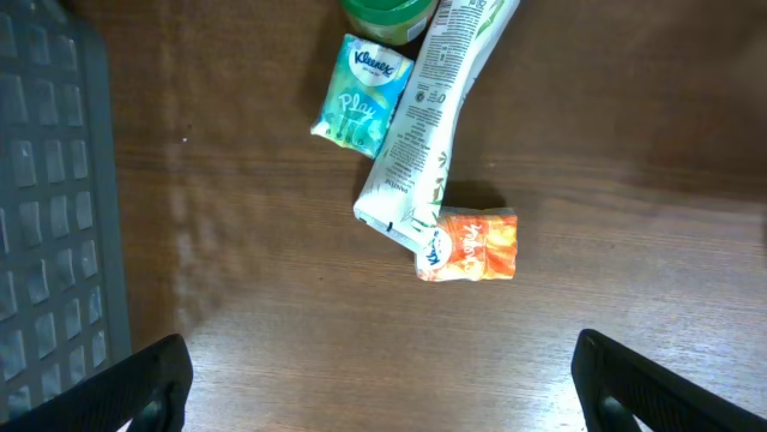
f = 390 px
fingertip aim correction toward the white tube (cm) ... right: 3, up: 2
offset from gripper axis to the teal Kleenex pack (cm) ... left: 1, up: 3
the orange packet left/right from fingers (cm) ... right: 6
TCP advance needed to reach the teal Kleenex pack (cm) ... 21
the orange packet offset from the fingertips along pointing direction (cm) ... 18
